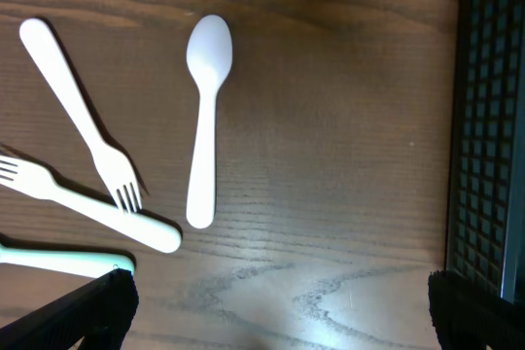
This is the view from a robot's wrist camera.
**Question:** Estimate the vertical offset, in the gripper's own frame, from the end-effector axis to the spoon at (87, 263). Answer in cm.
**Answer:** 10cm down

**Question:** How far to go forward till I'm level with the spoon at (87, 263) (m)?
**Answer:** 0.13m

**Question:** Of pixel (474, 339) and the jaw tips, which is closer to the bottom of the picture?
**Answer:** pixel (474, 339)

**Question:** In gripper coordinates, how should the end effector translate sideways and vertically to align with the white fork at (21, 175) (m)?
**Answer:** 0.20m left, 0.04m down

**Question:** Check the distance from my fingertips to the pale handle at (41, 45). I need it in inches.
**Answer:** 10in

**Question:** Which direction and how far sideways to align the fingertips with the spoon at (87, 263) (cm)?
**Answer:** 15cm left

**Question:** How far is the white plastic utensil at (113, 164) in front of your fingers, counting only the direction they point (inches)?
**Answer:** 6in

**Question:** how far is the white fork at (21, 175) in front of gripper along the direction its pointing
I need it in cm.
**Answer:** 15cm

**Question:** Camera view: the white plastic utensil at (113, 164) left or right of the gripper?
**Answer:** left

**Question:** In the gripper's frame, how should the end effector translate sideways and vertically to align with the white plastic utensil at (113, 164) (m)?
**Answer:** 0.13m left, 0.03m down

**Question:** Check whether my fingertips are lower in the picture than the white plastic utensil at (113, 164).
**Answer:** yes

